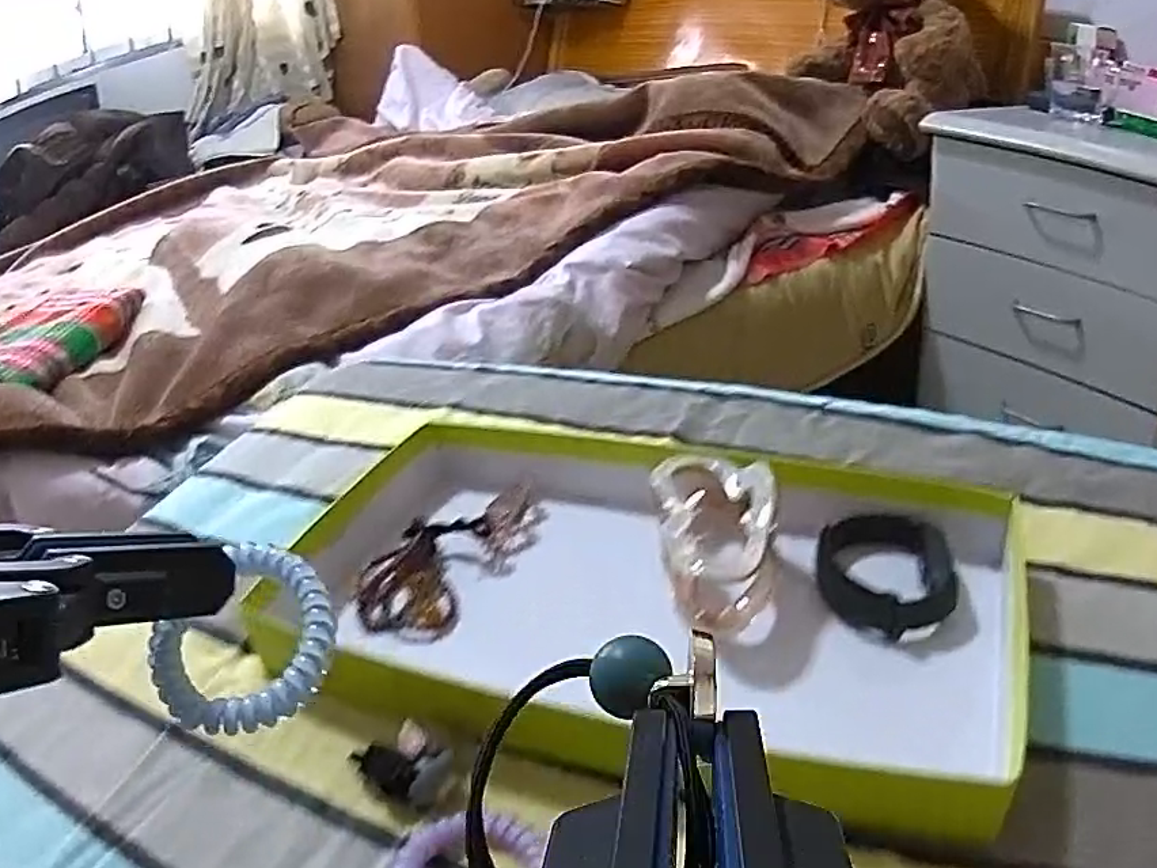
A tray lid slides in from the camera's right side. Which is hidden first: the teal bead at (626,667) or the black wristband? the black wristband
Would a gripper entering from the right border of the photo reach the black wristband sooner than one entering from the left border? yes
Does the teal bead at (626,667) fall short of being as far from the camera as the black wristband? yes
